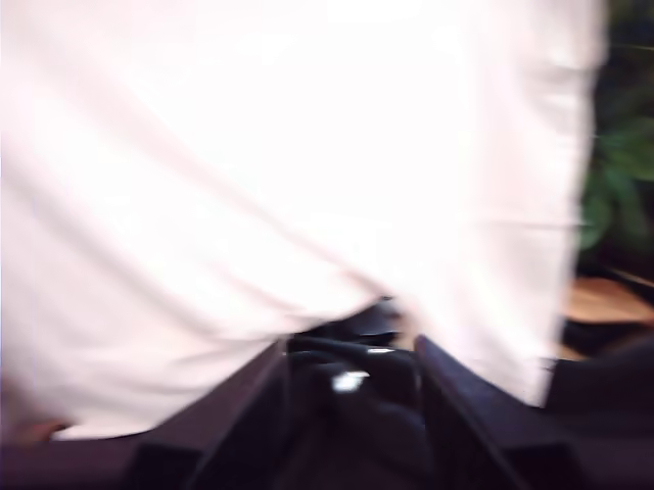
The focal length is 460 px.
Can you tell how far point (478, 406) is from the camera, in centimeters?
The distance between the lens and point (478, 406) is 8.9 cm.
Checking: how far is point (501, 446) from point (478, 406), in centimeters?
The 3D distance between point (501, 446) and point (478, 406) comes to 1.2 cm.
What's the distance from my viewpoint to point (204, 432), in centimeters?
From the viewpoint of this photo, point (204, 432) is 8.3 cm away.
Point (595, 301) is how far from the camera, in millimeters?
Looking through the camera, point (595, 301) is about 498 mm away.
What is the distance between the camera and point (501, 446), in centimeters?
The distance between the lens and point (501, 446) is 7.7 cm.
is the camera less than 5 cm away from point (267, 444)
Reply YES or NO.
NO
